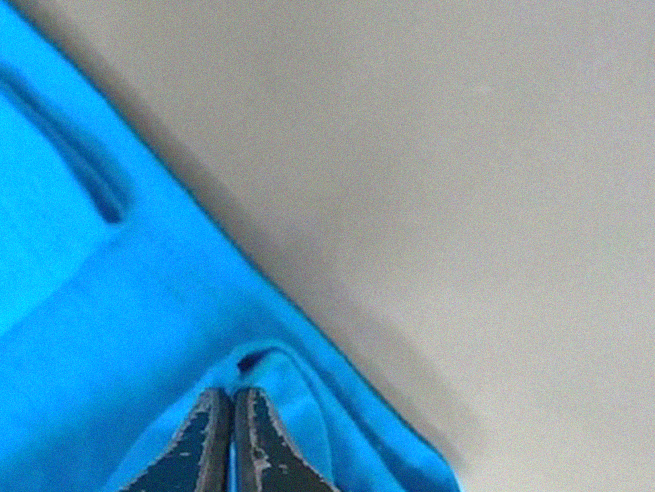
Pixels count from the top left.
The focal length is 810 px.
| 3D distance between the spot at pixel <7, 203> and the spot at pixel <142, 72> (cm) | 3.9 |
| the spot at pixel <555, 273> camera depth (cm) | 16.1 |
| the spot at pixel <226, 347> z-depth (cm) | 16.9 |
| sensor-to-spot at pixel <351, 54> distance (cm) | 14.6 |
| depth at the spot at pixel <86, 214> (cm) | 15.5 |
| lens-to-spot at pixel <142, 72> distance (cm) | 14.9 |
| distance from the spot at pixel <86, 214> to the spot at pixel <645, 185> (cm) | 10.6 |
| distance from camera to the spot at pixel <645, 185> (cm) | 15.3 |
